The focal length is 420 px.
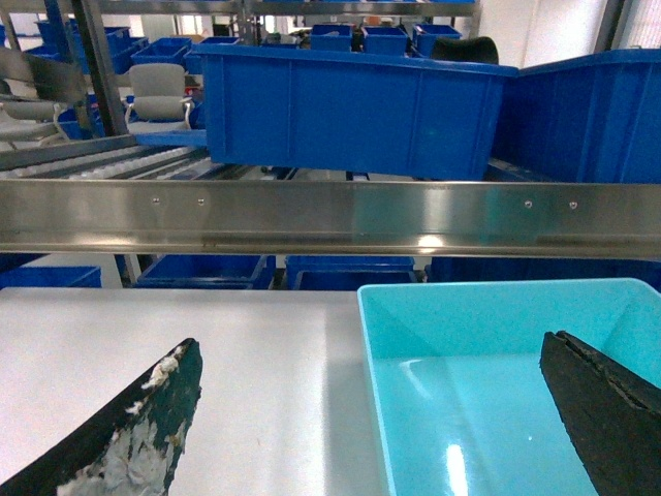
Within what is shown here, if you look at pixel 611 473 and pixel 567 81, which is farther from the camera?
pixel 567 81

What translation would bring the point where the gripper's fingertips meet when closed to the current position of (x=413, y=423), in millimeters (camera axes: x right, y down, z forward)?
(65, 139, 310)

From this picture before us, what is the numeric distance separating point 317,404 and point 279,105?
424 mm

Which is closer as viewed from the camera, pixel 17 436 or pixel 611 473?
pixel 611 473

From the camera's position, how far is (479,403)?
1.418ft

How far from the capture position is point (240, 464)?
0.38m

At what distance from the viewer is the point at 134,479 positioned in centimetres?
7.3

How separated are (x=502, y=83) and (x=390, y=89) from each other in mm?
160

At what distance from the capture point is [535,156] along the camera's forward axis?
0.67 m

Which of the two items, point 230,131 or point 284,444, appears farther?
point 230,131

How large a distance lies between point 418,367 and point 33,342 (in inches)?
18.79

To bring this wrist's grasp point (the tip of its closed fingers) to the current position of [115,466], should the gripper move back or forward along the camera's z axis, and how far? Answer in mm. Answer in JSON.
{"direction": "back", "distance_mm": 33}

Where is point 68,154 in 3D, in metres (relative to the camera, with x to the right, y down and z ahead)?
(-0.571, -0.220, 0.891)

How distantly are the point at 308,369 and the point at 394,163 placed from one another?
34.7 cm

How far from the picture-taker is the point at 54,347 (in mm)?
520

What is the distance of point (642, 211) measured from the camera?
534 mm

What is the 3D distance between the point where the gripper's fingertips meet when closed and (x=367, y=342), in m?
0.27

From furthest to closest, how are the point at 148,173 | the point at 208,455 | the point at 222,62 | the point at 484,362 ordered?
the point at 148,173, the point at 222,62, the point at 484,362, the point at 208,455

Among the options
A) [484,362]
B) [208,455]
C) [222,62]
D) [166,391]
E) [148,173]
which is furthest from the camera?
[148,173]

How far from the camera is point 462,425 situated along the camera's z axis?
1.345 feet

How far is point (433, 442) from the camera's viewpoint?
0.39 metres

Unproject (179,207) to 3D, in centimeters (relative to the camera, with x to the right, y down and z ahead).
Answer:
(-20.8, -6.7, 55.0)

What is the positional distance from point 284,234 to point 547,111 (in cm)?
43.0

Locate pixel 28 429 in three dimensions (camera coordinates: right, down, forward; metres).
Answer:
(-0.303, 0.168, 0.412)

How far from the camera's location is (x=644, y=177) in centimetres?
53.6

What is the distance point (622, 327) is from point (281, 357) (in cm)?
38.7

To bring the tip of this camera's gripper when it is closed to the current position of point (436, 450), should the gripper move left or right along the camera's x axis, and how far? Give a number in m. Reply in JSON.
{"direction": "right", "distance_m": 0.081}
